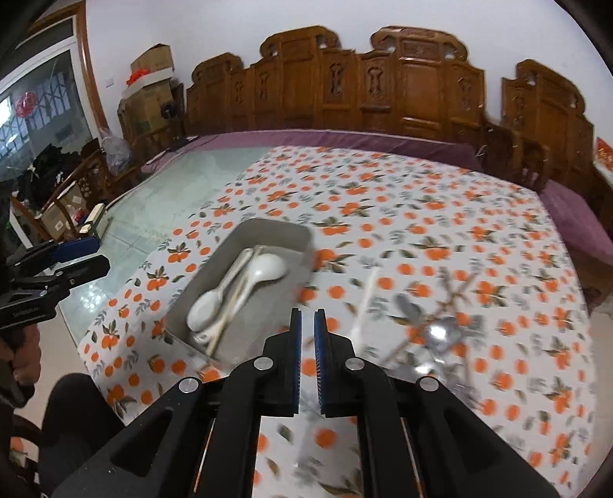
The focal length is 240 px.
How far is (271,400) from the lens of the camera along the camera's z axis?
0.065 meters

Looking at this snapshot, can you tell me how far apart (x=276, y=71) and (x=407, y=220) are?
1389 millimetres

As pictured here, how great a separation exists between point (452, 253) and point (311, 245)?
0.743 ft

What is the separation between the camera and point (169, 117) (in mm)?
1414

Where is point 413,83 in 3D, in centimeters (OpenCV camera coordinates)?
(54.7, -86.2, 92.6)

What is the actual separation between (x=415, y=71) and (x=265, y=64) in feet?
3.019

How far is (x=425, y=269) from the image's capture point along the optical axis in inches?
12.42

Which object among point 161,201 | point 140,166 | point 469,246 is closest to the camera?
point 469,246

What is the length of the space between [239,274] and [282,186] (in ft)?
0.867

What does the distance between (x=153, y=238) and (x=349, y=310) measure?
0.462 meters

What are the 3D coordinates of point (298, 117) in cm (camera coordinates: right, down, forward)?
(-4.5, -79.6, 129.3)

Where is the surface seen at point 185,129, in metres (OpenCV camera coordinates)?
(-1.055, -1.062, 1.717)

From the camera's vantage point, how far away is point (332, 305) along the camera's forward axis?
29.3 cm

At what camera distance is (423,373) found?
0.211 meters

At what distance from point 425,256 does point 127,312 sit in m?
0.496

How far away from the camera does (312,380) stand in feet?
0.743

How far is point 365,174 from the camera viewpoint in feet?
1.766

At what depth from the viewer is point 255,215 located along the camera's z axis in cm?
46.1

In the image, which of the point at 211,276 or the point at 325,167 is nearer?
the point at 211,276

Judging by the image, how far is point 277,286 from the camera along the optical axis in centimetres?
32.2

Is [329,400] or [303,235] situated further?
[303,235]

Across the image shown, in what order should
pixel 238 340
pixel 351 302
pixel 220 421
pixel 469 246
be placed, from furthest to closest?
pixel 469 246
pixel 351 302
pixel 238 340
pixel 220 421

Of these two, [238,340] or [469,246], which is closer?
[238,340]
